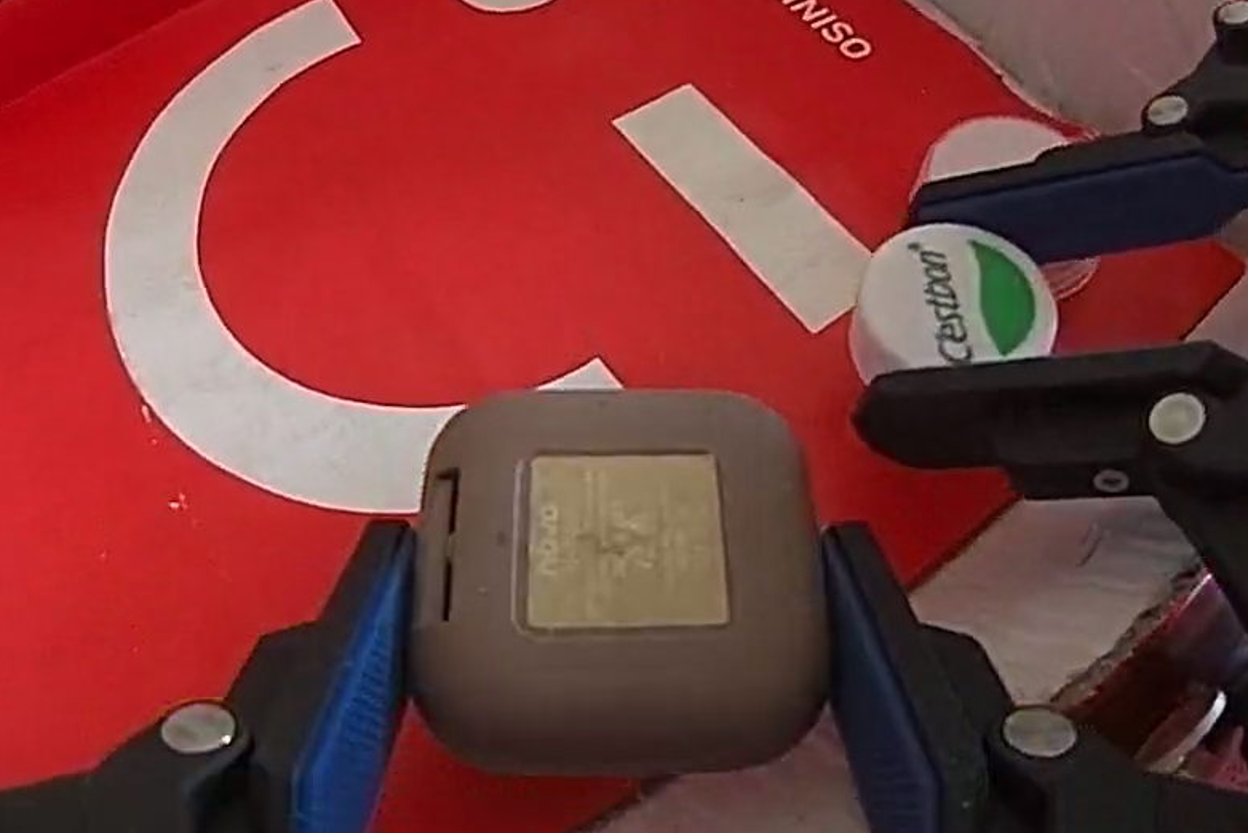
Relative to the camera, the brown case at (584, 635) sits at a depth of 10.3 centimeters.
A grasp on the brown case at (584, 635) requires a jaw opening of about 4.7 centimeters.
